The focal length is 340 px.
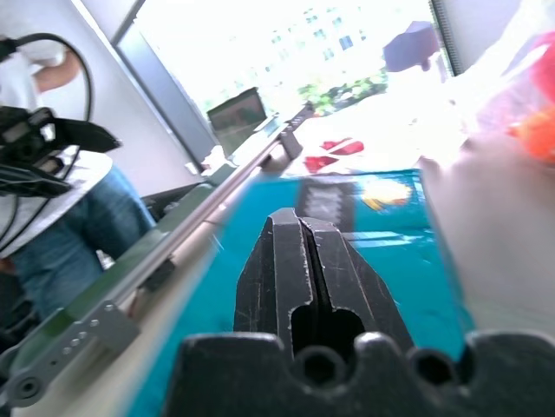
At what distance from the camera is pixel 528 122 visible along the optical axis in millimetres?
320

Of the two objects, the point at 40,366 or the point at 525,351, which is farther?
the point at 40,366

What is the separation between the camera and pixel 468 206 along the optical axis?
1.050 ft

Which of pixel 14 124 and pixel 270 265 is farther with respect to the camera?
pixel 14 124

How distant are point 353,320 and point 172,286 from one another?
0.469m

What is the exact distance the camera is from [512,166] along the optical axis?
1.097ft

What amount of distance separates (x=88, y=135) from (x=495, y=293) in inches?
13.51

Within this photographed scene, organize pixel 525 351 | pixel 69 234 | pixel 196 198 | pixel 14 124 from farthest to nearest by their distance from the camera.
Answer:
pixel 69 234 → pixel 196 198 → pixel 14 124 → pixel 525 351

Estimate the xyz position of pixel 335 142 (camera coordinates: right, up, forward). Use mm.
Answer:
(103, 105, 559)

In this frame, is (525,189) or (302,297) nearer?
(302,297)

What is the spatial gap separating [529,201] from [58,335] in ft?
1.638

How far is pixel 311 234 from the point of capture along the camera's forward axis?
8.2 centimetres

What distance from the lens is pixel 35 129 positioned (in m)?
0.286

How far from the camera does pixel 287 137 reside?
2.292 feet

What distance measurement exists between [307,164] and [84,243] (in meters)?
0.624

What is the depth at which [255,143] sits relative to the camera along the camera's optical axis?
26.76 inches

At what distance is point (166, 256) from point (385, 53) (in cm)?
38.7

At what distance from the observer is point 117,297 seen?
1.413 ft

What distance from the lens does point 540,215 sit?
10.75 inches

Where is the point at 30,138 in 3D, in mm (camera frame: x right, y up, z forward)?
(-201, 56, 283)

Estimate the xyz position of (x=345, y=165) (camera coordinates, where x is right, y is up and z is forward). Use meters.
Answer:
(0.103, 0.057, 0.479)

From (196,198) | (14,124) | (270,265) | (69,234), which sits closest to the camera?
(270,265)

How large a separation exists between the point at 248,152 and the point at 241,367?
61.7 cm
